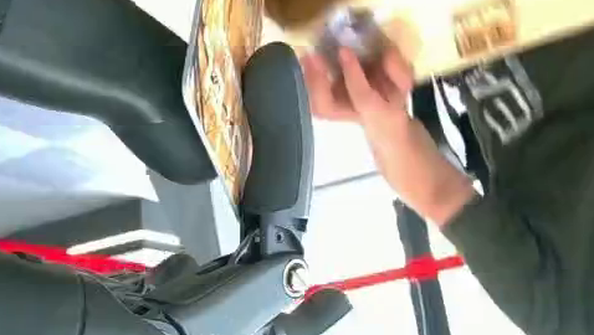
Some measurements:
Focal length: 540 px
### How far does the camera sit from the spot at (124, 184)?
I'd estimate 3044 mm.

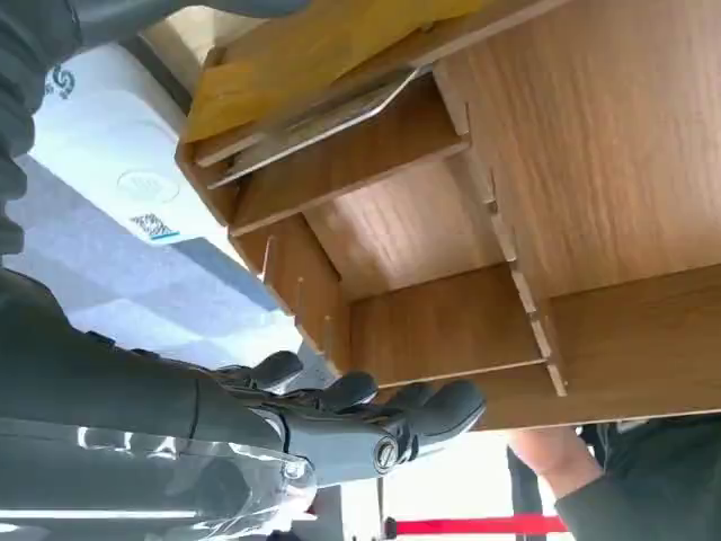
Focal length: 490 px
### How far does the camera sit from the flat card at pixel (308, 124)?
I'd estimate 159 mm.

